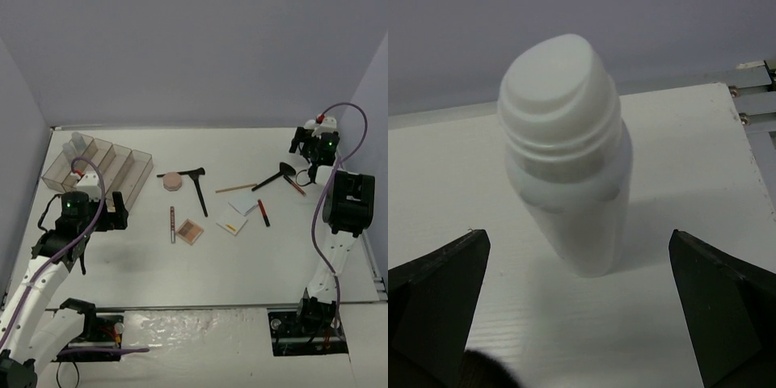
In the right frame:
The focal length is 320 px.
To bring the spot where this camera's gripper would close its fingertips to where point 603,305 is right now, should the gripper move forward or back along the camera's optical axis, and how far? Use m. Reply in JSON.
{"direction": "forward", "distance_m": 0.050}

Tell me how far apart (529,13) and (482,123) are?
0.310ft

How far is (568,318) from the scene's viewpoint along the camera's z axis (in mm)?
198

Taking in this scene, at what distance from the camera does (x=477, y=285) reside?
133mm

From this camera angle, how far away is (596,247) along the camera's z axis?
14.9 centimetres

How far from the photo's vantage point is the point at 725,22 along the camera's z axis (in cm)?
24.8

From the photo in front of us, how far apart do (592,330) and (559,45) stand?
0.543 feet

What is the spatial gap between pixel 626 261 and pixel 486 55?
195 mm

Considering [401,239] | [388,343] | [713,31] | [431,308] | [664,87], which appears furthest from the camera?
[664,87]

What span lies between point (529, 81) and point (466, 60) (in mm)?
211

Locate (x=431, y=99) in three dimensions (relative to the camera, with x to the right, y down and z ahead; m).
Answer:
(-0.141, -0.089, 0.294)

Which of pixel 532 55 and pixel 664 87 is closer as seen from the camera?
pixel 532 55

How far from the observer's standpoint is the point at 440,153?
0.851ft

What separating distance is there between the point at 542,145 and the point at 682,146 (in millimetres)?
184

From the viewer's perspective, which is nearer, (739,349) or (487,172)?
(739,349)

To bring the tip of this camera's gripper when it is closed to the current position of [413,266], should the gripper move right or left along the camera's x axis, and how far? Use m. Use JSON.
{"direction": "left", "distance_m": 0.050}

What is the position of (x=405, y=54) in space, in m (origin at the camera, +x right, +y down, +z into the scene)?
(-0.139, -0.110, 0.246)

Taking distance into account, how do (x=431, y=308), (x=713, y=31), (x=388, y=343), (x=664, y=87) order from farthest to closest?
(x=664, y=87) → (x=713, y=31) → (x=431, y=308) → (x=388, y=343)

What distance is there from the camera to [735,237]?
21.1cm

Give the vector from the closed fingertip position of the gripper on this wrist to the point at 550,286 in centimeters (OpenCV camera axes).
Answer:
(-1.8, 4.0, 5.8)

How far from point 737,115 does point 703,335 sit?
20.0cm

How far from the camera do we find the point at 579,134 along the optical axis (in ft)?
0.262

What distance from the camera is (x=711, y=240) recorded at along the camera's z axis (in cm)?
21.2

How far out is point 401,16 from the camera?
0.217m

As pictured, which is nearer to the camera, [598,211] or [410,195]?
[598,211]

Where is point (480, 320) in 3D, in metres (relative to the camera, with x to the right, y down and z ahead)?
(-0.065, 0.081, 0.201)

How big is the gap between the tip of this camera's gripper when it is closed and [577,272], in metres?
0.056
